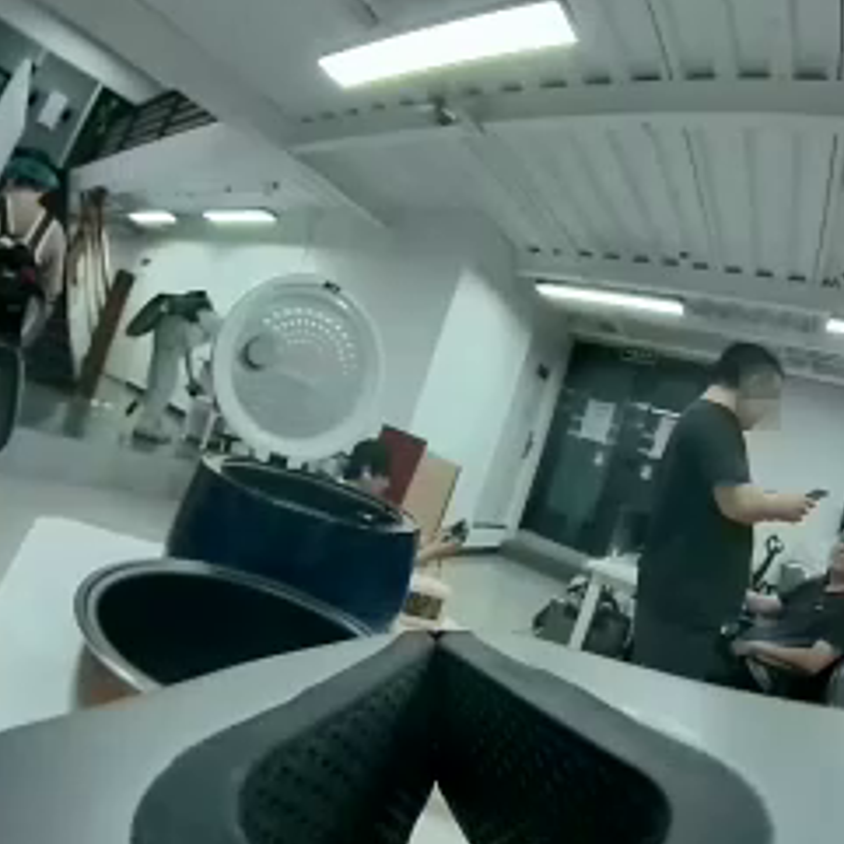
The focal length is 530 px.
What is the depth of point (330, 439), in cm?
77.5
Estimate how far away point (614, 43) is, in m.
2.014
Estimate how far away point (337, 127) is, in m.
3.322
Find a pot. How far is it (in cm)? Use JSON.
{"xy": [292, 527], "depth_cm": 48.2}
